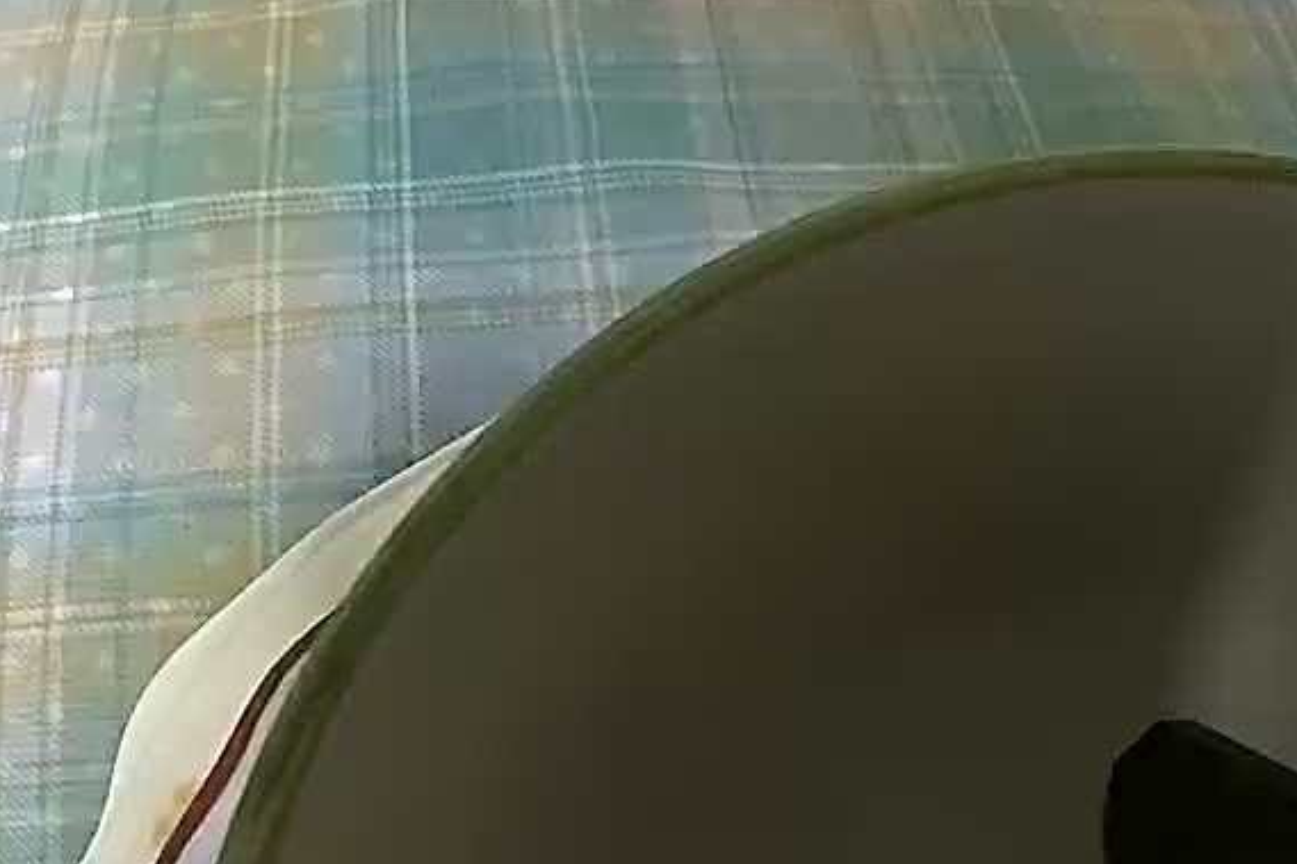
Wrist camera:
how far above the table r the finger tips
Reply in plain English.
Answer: I'd estimate 67 mm.
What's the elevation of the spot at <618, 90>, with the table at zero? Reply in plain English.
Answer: Its height is 0 mm.
